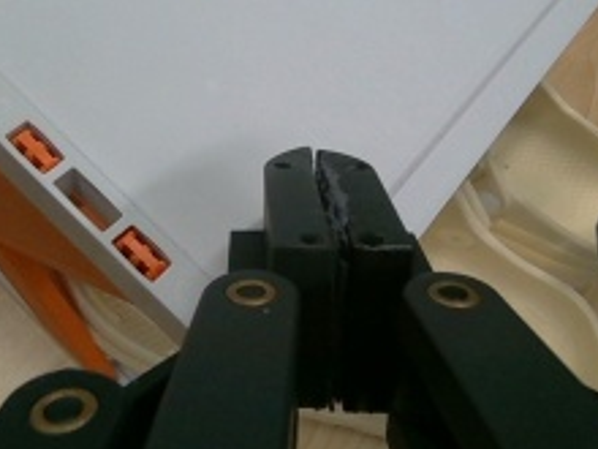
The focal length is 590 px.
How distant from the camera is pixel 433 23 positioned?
0.471ft

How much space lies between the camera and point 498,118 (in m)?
0.138

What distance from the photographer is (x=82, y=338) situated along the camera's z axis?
22.9cm

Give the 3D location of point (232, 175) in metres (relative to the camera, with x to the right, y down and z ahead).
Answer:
(-0.013, -0.009, 0.112)

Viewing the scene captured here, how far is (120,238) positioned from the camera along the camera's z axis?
10.0cm

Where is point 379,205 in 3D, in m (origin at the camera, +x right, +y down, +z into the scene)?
(0.012, -0.003, 0.088)

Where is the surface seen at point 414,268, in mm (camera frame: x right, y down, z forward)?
(15, 6, 82)

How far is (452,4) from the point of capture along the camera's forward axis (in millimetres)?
148

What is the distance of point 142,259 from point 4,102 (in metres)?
0.038

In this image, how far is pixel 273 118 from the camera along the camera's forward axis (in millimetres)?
120

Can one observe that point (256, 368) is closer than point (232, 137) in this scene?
Yes

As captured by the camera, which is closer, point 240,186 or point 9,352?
point 240,186

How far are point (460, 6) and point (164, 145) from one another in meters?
0.086

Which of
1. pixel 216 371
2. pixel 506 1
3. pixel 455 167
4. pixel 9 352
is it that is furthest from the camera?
pixel 9 352

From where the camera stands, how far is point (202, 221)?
0.354ft

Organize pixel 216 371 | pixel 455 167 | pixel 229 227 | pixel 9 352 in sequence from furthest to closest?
1. pixel 9 352
2. pixel 455 167
3. pixel 229 227
4. pixel 216 371

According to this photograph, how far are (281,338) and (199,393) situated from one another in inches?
0.47

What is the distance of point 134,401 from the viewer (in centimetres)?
6.3

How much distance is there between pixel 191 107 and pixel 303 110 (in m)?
0.024

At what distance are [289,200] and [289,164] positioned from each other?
0.011m

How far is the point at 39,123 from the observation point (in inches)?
3.96

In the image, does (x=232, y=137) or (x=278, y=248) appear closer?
(x=278, y=248)

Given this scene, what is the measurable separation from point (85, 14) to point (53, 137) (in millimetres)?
30
